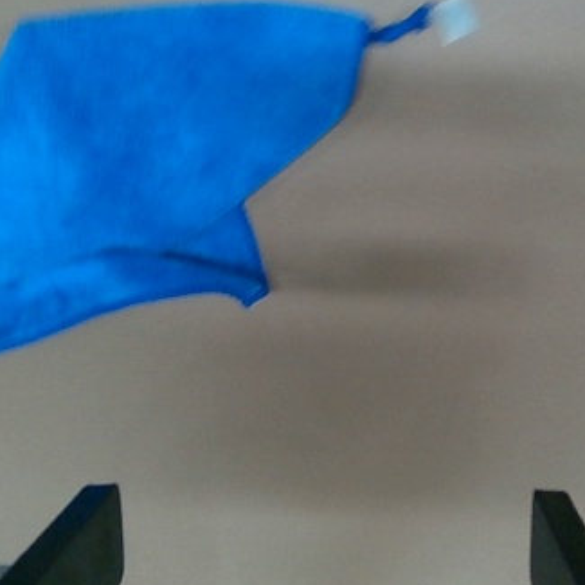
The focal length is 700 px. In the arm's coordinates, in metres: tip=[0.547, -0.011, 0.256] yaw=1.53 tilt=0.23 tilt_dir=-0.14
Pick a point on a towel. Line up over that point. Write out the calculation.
Towel: at (96, 179)
Where the gripper would land: (365, 205)
Offset right in the picture ~ -0.153 m
Offset up in the picture ~ 0.019 m
Picture right, in the arm's axes = (cos(yaw), sin(yaw)) = (cos(1.53), sin(1.53)) = (0.041, 0.999)
Picture up, in the arm's axes = (-sin(yaw), cos(yaw)) = (-0.999, 0.041)
Move = offset right * picture right + offset up * picture up = -0.153 * (0.041, 0.999) + 0.019 * (-0.999, 0.041) = (-0.025, -0.152) m
Target = tip + move = (0.547, -0.011) + (-0.025, -0.152) = (0.522, -0.163) m
Length of the move = sqrt((-0.025)**2 + (-0.152)**2) = 0.154 m
Lined up already (within 0.02 m)? 0.154 >= 0.02, so no
